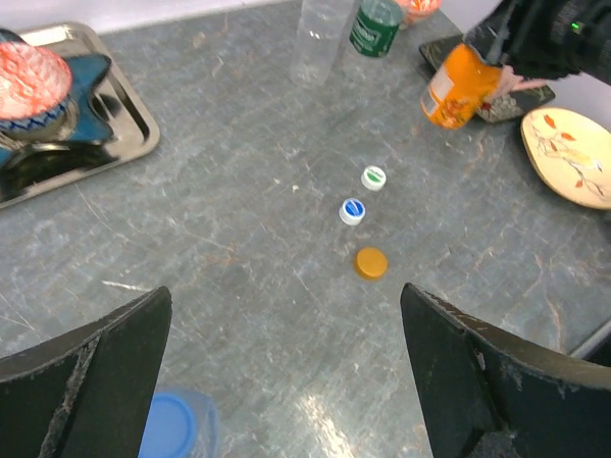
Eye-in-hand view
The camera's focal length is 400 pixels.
**Which side of the blue cap at (x=174, y=441) is its near side to the gripper, left or right, as the camera sees it?**
right

**If every pixel's x were replaced by width minus x, which side would the blue cap at (x=174, y=441) land on, left or right?**
right

